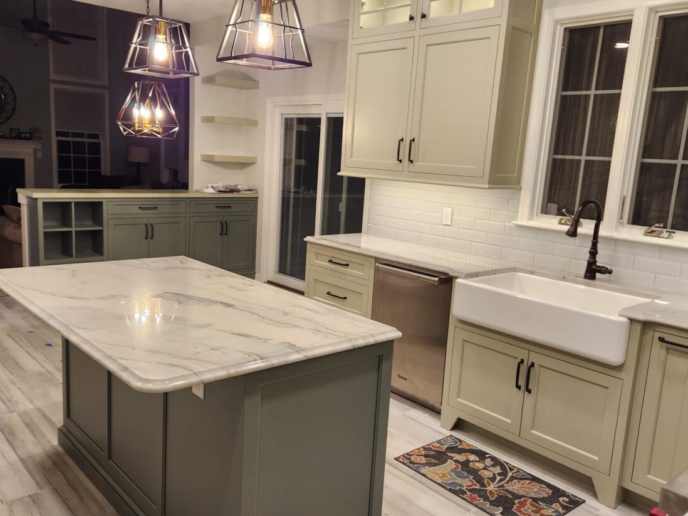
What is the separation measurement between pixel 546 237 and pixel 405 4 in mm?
1672

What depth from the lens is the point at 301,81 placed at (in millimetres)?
5926

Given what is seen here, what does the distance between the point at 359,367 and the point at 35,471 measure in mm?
1747

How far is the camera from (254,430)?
1.79m

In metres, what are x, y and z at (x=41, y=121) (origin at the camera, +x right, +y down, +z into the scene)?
(-5.35, -2.41, 10.63)

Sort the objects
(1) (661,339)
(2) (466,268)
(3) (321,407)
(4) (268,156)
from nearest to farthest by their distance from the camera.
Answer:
(3) (321,407) < (1) (661,339) < (2) (466,268) < (4) (268,156)

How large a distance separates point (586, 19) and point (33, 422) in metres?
3.72

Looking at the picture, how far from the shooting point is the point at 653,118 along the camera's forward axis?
3.23 m

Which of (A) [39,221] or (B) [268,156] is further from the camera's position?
(B) [268,156]

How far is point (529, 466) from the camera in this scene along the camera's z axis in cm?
306

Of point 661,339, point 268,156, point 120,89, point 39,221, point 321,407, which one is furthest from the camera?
point 120,89

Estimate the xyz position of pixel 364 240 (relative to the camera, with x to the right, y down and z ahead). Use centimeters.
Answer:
(14, -12, 423)

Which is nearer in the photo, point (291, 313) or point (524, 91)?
point (291, 313)

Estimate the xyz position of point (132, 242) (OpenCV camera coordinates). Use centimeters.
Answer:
(-201, -14, 573)

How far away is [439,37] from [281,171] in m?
3.04

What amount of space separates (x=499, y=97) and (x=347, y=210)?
245 centimetres

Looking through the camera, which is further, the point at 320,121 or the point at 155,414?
the point at 320,121

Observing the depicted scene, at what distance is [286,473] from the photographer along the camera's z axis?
191 cm

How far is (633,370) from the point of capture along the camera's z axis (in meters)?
2.61

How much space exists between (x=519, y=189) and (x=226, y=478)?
8.39 feet

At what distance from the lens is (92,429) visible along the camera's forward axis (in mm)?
2684

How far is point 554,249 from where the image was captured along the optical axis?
3.54 metres

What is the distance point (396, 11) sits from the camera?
3910 millimetres
